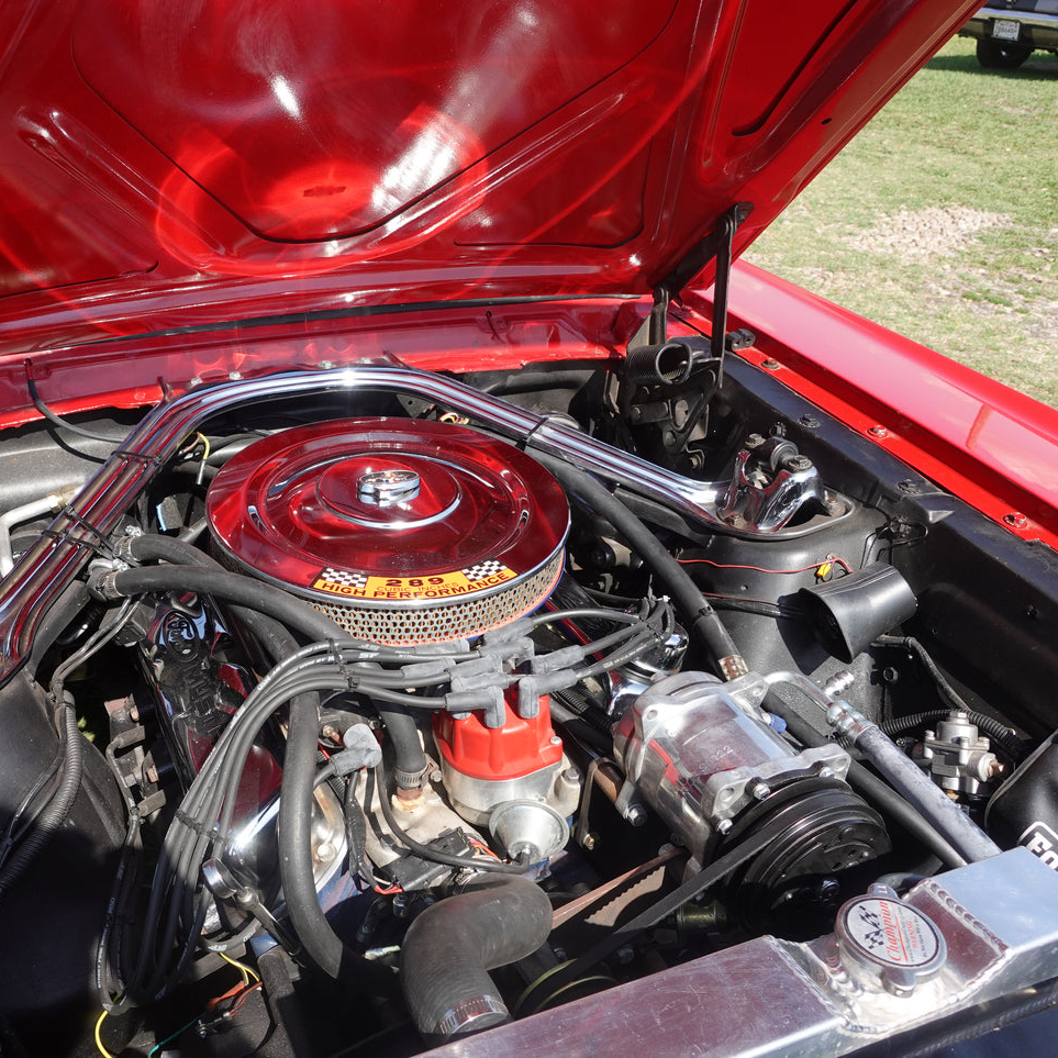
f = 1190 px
The black rubber hose @ column 292, row 758 sits 101.8 centimetres from the camera.
